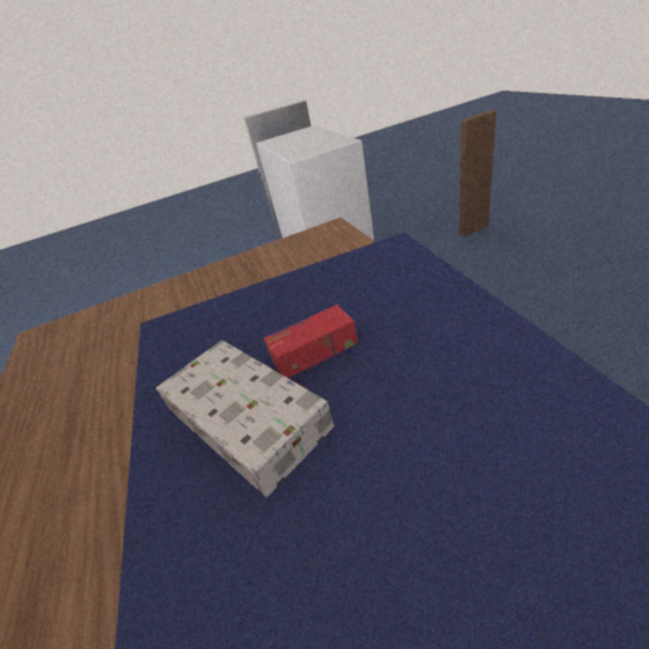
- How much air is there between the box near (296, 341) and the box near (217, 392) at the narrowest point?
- 15 mm.
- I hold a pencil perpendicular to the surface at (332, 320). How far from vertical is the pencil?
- 0 deg.
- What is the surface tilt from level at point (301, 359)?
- 90 deg.
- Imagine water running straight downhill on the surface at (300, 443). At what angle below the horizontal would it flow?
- 90 deg.
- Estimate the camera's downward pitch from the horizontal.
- 37 deg.
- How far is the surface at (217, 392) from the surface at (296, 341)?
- 99 mm.
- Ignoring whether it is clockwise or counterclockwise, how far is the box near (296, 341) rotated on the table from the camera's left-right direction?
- 27 deg.
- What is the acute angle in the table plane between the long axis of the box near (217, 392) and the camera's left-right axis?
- 42 deg.
